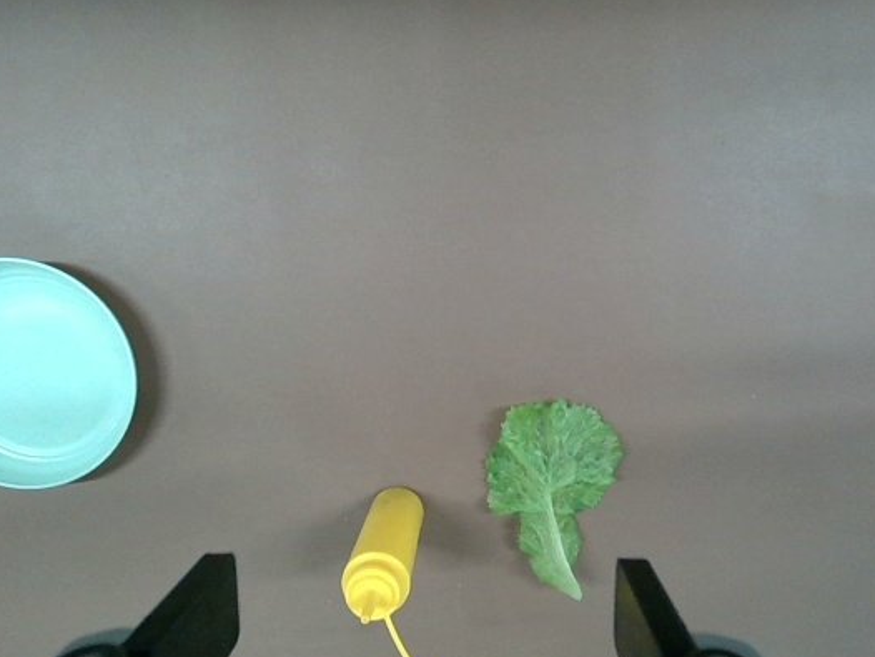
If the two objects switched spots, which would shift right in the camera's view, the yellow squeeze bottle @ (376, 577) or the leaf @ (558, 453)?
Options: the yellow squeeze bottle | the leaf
the yellow squeeze bottle
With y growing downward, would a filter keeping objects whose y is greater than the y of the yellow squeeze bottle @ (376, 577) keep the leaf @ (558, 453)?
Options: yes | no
no
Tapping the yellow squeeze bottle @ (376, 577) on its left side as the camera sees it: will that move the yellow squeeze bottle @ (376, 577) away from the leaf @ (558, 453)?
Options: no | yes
no
